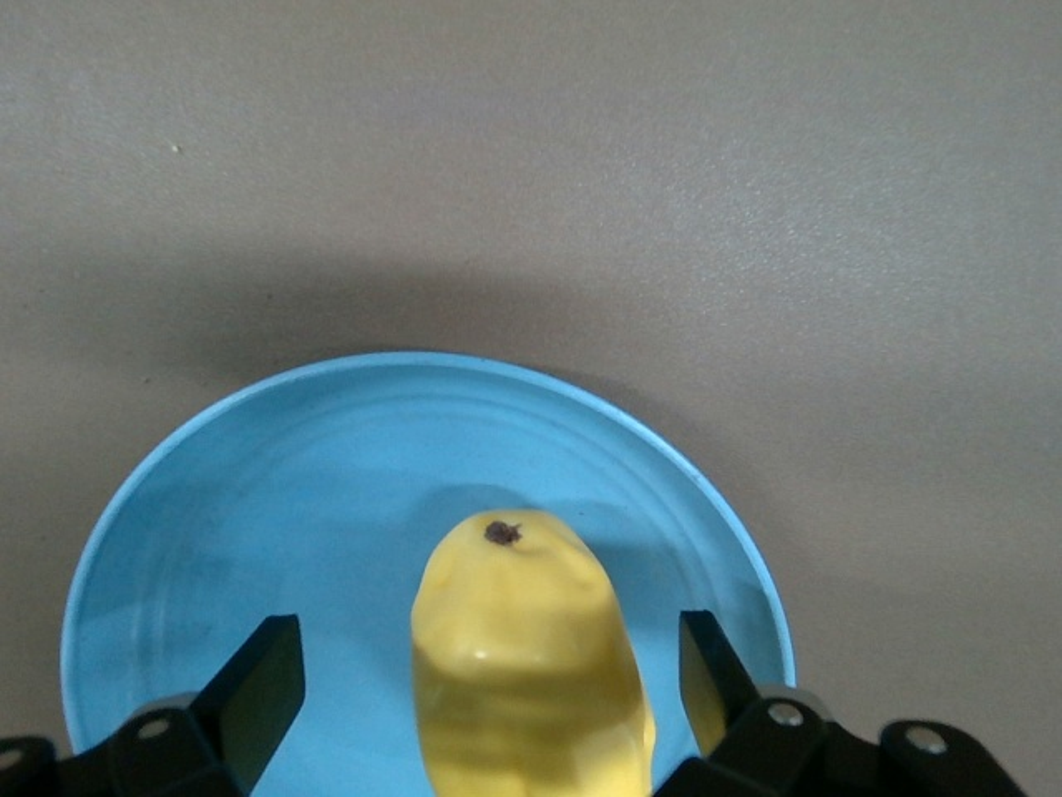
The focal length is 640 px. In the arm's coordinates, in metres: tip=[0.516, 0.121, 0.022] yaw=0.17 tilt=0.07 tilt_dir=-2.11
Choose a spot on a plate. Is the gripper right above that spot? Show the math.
Plate: pixel (304, 497)
Where the gripper would land: (492, 635)
Error right in the image ≈ -0.053 m
Error up in the image ≈ 0.031 m
Image right, in the arm's axes = (cos(yaw), sin(yaw)) = (cos(0.17), sin(0.17)) = (0.986, 0.169)
Image up, in the arm's axes = (-sin(yaw), cos(yaw)) = (-0.169, 0.986)
Move = error right · image right + error up · image up = -0.053 · (0.986, 0.169) + 0.031 · (-0.169, 0.986) = (-0.057, 0.022) m
New position = tip + move = (0.516, 0.121) + (-0.057, 0.022) = (0.459, 0.143) m
Distance to move = √((-0.057)² + 0.022²) = 0.061 m
Lined up (within 0.02 m)? 0.061 ≥ 0.02, so no
